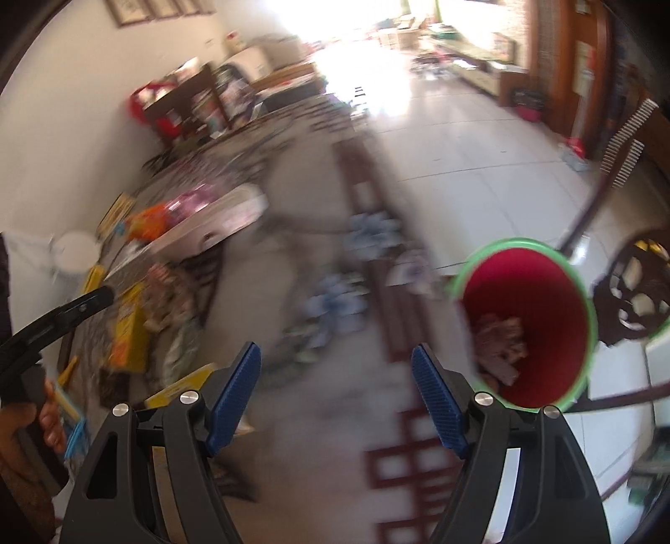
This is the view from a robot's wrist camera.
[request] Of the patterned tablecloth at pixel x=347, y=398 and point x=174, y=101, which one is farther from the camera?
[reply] point x=174, y=101
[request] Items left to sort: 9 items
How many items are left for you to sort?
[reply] 9 items
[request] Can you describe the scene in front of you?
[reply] I'm above a long table in a home, with a patterned cover and assorted items cluttered along its left side. To the right is a round container with some crumpled material inside, standing near a dark chair. Beyond the table, a pale tiled floor leads to a bright area with seating.
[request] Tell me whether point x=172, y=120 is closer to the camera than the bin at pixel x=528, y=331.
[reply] no
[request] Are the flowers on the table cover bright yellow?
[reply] No, the flowers on the table cover are pale blue and whitish.
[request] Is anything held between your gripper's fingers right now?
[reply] No, my gripper's fingers are open with nothing held between them.
